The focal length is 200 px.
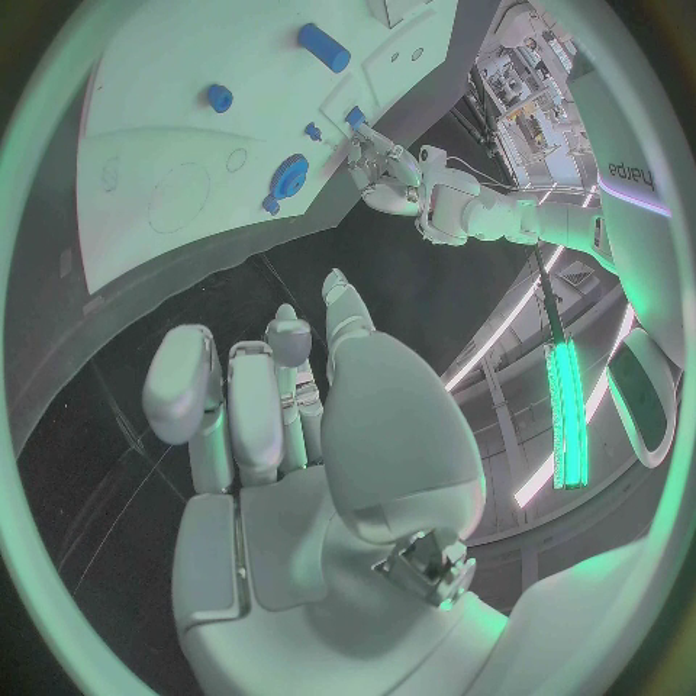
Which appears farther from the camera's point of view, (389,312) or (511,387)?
(511,387)

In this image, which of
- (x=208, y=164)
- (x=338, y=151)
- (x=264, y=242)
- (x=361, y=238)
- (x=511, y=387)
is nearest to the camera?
(x=208, y=164)

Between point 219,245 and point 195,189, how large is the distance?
127mm

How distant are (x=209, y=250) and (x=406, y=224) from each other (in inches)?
33.37

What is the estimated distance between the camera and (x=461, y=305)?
0.98m

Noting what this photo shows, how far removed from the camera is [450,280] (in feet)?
3.02

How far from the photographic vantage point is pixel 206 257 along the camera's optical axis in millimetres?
235

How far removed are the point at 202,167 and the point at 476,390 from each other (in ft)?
11.10

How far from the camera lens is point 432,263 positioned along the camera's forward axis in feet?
2.92

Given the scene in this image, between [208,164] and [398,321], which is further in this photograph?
[398,321]

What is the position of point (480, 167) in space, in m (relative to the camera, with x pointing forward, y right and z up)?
(0.510, 0.534, 0.552)

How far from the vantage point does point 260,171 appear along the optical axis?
0.605 ft

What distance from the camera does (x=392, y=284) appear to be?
94.5 cm

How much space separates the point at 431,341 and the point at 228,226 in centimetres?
109.1

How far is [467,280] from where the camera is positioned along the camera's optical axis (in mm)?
917

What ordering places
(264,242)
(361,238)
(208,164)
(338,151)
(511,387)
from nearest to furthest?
(208,164)
(338,151)
(264,242)
(361,238)
(511,387)

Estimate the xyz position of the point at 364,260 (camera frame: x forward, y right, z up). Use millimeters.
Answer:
(904, 114, 337)

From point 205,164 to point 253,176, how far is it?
74 mm

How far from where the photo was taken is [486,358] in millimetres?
2436

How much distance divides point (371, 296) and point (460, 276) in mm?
498

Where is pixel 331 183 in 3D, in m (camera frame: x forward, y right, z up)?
(0.402, -0.023, 0.312)

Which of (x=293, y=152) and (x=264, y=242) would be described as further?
(x=264, y=242)

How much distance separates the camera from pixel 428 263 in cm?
89.1
